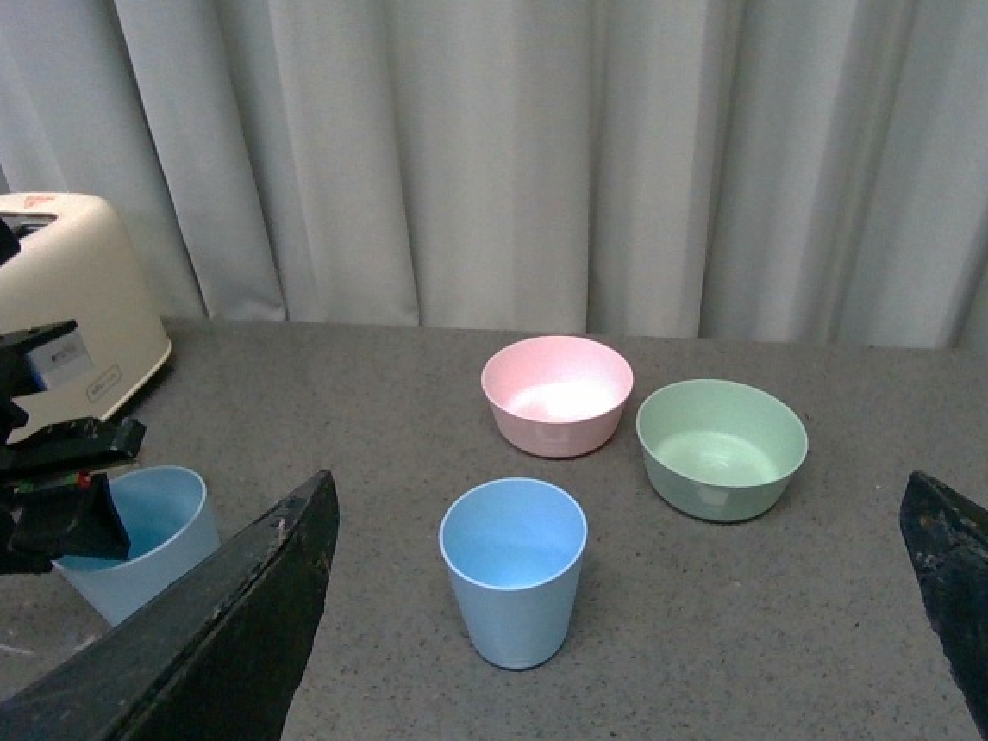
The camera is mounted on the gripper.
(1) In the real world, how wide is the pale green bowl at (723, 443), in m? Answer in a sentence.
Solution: In reality, the pale green bowl at (723, 443) is 0.115 m wide.
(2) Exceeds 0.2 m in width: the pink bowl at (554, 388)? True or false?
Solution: false
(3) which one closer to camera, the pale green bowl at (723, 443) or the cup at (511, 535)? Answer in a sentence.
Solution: In the depth comparison of the pale green bowl at (723, 443) and the cup at (511, 535), the closer one is the cup.
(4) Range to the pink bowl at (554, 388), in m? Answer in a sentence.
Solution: Looking through the camera, the pink bowl at (554, 388) is about 0.605 m away.
